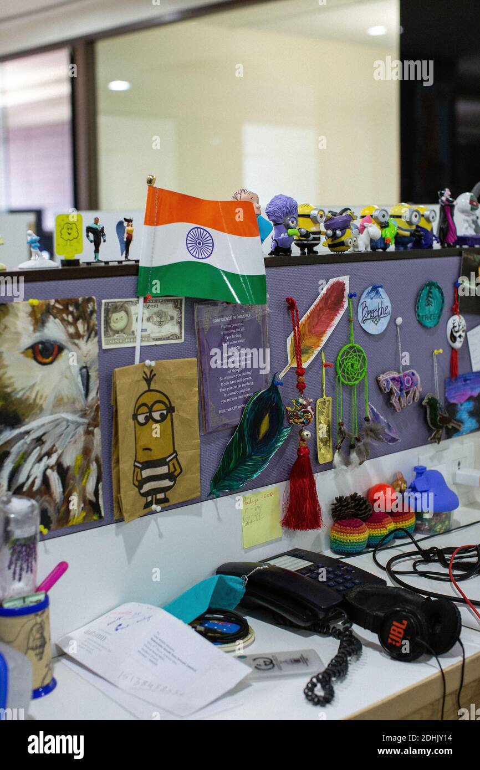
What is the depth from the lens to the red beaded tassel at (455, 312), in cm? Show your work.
Edges: (455, 283), (453, 378)
True span parallel to the image plane ≈ 17.3 cm
Span in pixels = √((455 - 453)² + (378 - 283)²) = 95 px
Focal length ≈ 770 px
Depth = focal length × true span / span in pixels = 770 × 17.3 / 95 = 140.2 cm
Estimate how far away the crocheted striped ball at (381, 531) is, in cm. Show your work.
Edges: (373, 510), (373, 547)
True span parallel to the image plane ≈ 5.8 cm
Span in pixels = 547 - 510 = 37 px
Depth = focal length × true span / span in pixels = 770 × 5.8 / 37 = 120.7 cm
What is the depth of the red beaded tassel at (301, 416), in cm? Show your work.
Edges: (294, 298), (294, 530)
True span parallel to the image plane ≈ 34.0 cm
Span in pixels = 530 - 298 = 232 px
Depth = focal length × true span / span in pixels = 770 × 34.0 / 232 = 112.8 cm
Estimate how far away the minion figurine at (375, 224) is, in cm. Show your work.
Edges: (375, 206), (375, 250)
True span parallel to the image plane ≈ 7.4 cm
Span in pixels = 250 - 206 = 44 px
Depth = focal length × true span / span in pixels = 770 × 7.4 / 44 = 129.5 cm
